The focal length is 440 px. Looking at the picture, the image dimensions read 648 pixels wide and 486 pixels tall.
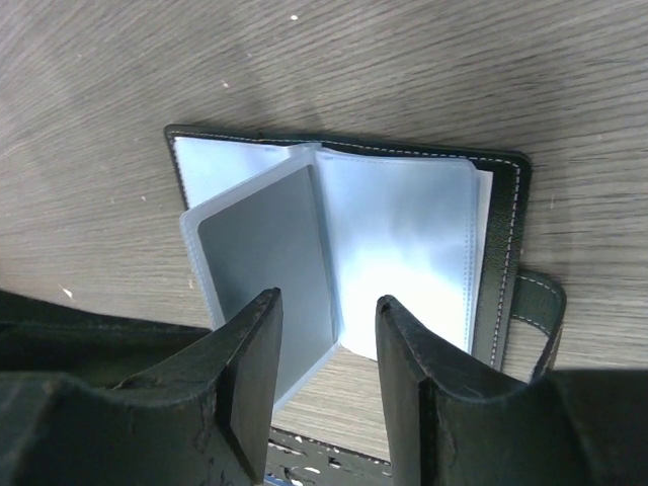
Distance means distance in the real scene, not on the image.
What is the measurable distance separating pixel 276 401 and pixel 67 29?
0.671 feet

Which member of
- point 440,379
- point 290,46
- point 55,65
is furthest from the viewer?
point 55,65

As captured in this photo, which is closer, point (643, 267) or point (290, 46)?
point (643, 267)

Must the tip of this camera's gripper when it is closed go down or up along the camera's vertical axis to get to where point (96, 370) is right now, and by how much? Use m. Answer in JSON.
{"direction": "down", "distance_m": 0.020}

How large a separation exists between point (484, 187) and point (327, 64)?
6.8 centimetres

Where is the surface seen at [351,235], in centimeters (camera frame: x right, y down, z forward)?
(1.1, -0.3, 17.4)

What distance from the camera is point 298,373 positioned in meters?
0.181

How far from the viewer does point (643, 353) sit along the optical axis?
13.7cm

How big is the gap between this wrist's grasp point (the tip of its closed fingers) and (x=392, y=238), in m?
0.036

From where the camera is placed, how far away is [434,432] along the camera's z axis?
2.34 inches

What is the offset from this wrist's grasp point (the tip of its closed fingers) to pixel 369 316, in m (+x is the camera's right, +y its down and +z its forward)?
(0.018, 0.012, 0.040)

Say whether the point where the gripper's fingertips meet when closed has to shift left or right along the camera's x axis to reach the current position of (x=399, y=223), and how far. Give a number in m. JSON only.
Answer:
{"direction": "right", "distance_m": 0.027}

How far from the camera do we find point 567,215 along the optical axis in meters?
0.131

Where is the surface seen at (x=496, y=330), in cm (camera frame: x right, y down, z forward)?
(6.4, 3.2, 16.0)

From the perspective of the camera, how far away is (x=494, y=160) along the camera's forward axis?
0.433 ft

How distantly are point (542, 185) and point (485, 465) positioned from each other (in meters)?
0.104

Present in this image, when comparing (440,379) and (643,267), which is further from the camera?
(643,267)

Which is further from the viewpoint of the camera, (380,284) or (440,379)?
(380,284)

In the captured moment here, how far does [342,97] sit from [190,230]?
0.230 feet

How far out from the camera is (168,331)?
141mm

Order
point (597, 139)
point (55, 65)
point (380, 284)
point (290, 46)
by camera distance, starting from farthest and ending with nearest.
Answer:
1. point (55, 65)
2. point (380, 284)
3. point (290, 46)
4. point (597, 139)

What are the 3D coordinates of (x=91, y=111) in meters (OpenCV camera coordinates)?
(-0.126, -0.071, 0.240)

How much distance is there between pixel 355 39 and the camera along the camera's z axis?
142 millimetres

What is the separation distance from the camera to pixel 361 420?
240 millimetres

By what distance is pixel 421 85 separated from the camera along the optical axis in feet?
0.449

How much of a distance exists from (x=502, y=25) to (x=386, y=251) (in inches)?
3.32

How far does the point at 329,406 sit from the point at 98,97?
0.210 m
